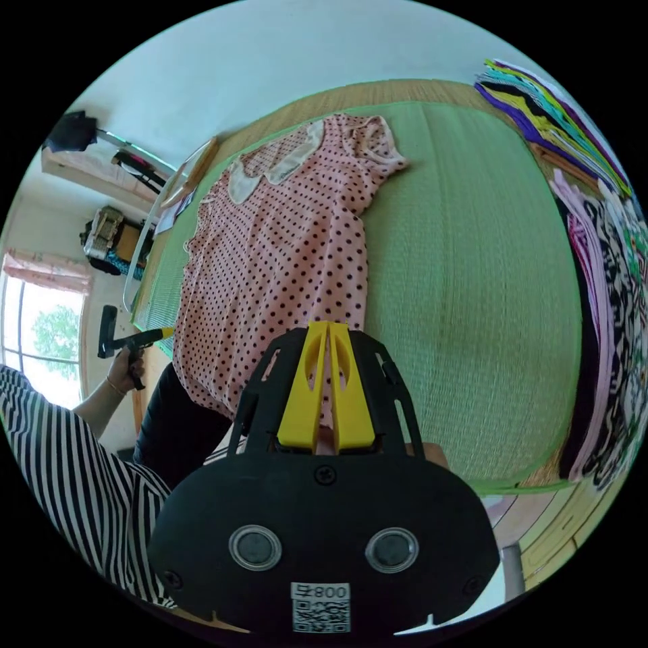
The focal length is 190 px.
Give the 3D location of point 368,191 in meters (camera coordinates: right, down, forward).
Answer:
(0.078, -0.266, 0.304)

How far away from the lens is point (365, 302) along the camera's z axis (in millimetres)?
285

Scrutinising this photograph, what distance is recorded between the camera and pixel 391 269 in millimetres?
286

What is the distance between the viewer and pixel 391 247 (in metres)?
0.290

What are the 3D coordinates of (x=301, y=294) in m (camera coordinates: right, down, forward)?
(-0.047, -0.064, 0.339)

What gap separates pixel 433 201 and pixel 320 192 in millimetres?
239

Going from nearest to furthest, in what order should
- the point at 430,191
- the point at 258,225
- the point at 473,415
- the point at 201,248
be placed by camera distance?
the point at 473,415 → the point at 430,191 → the point at 258,225 → the point at 201,248

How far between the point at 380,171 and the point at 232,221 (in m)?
0.456

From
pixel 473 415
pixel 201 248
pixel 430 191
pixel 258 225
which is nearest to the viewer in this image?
pixel 473 415

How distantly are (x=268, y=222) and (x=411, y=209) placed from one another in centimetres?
33.0

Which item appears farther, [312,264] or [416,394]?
[312,264]

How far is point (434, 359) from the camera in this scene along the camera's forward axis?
0.242m

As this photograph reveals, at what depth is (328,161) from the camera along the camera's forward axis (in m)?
0.370

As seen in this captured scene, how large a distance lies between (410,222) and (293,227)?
24.3 cm

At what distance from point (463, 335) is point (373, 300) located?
14.5 cm

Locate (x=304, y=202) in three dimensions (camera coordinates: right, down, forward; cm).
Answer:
(-5.4, -29.1, 37.8)

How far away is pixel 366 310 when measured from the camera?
29.4 centimetres

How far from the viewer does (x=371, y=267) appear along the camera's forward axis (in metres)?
0.300

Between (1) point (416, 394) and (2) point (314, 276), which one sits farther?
(2) point (314, 276)

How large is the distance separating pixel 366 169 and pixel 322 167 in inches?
5.34

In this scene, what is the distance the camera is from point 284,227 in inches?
15.42

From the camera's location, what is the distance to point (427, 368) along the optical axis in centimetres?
24.4

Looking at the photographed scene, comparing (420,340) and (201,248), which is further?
(201,248)
